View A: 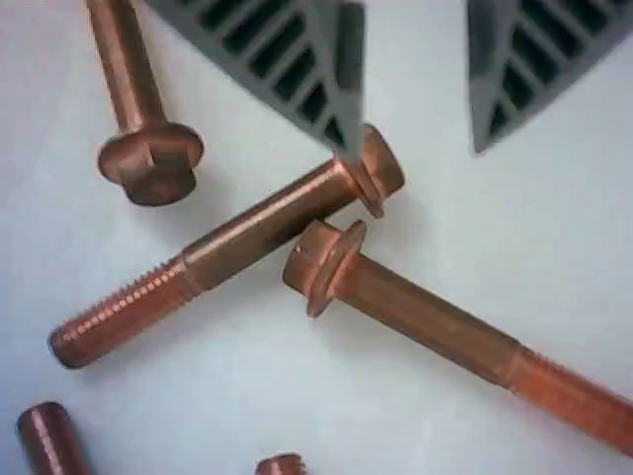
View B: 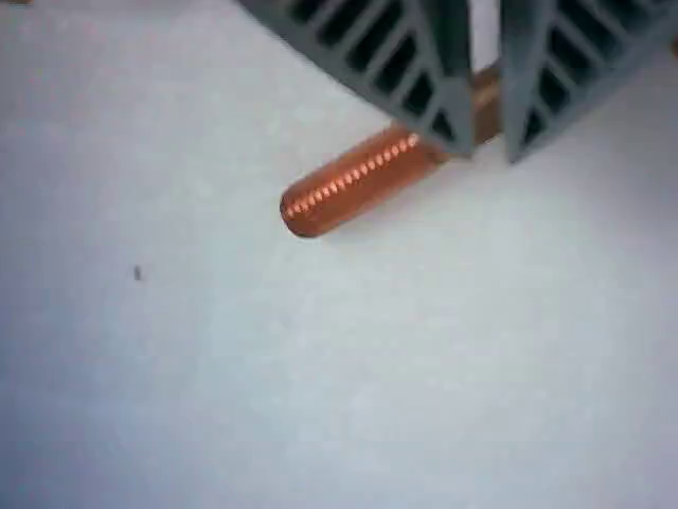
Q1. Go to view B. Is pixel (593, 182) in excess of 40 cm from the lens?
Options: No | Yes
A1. No

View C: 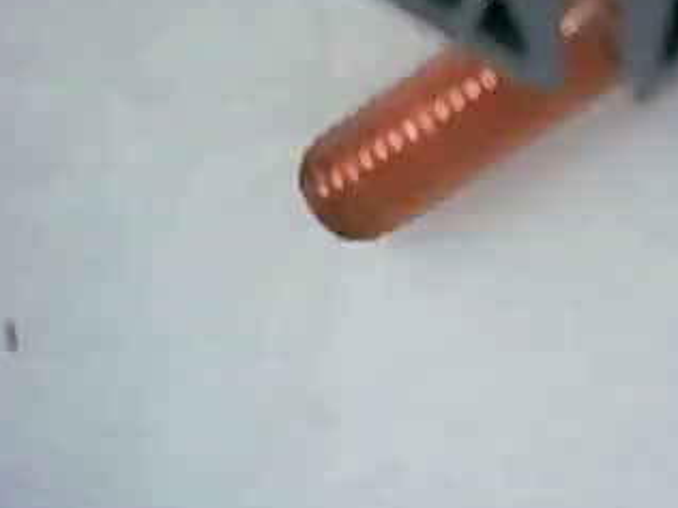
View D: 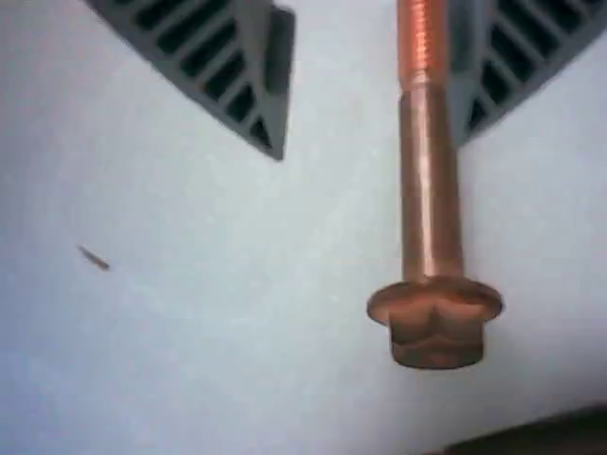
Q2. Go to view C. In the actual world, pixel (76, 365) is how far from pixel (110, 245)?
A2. 2.2 cm

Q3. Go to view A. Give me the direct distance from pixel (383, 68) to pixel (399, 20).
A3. 1.7 cm

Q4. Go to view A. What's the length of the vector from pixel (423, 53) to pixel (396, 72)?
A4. 1.1 cm

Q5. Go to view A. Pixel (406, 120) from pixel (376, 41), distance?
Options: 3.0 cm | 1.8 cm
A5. 3.0 cm

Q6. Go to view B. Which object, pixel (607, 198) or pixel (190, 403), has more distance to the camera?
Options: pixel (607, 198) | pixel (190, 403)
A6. pixel (607, 198)

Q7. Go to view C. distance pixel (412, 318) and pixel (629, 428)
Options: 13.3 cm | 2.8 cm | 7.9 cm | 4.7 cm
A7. 4.7 cm

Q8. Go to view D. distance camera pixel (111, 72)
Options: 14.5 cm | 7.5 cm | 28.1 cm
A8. 14.5 cm

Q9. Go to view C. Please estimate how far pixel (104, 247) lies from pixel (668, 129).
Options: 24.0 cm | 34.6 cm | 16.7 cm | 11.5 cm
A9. 11.5 cm

